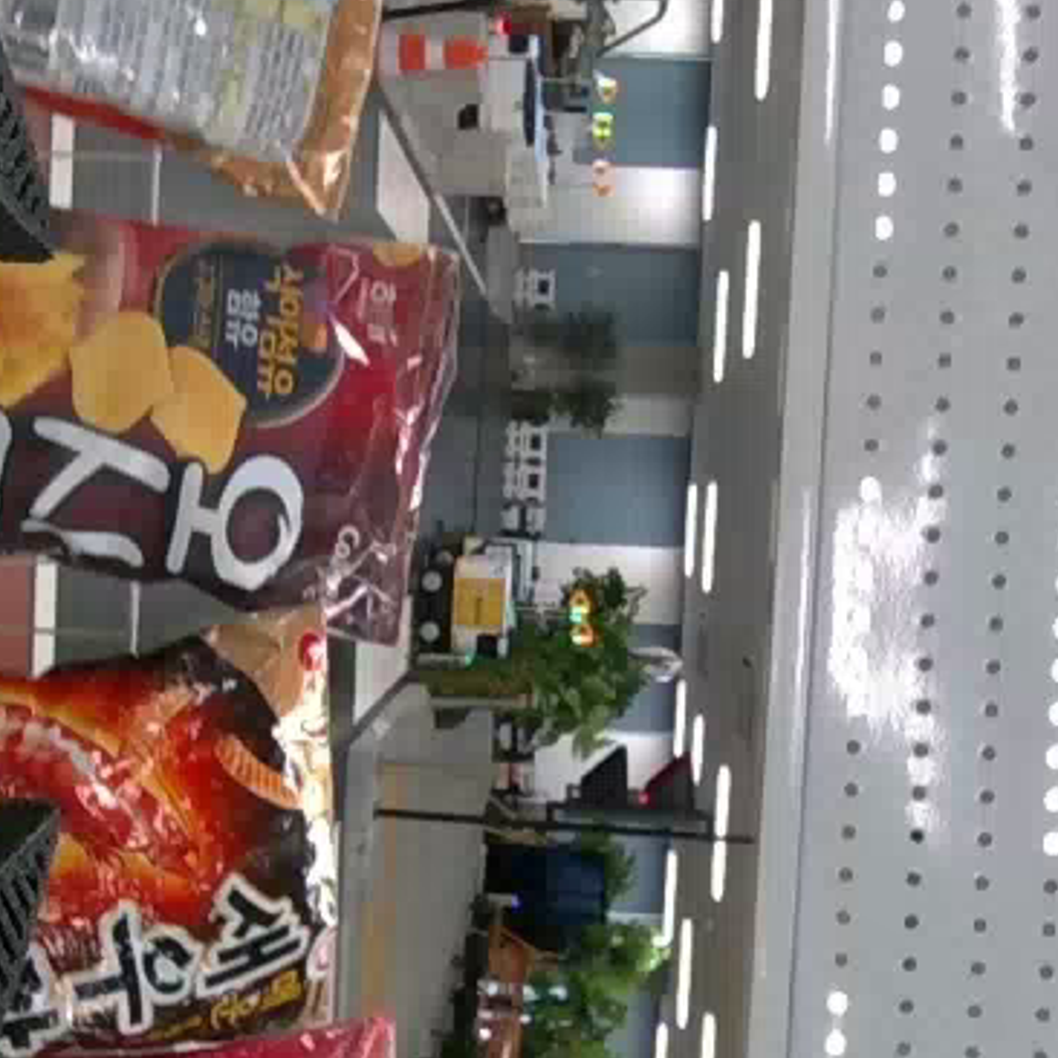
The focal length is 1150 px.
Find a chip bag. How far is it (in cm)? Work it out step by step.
Location: (183, 403)
Opposite edges: (58, 557), (91, 218)
Span in the image = √((91 − 58)² + (557 − 218)²) = 341 px
True span ≈ 11.5 cm
Distance = focal length × true span / span in the image = 1150 × 11.5 / 341 = 38.8 cm
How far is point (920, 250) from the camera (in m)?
0.417
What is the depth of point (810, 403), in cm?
41.9
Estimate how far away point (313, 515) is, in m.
0.419
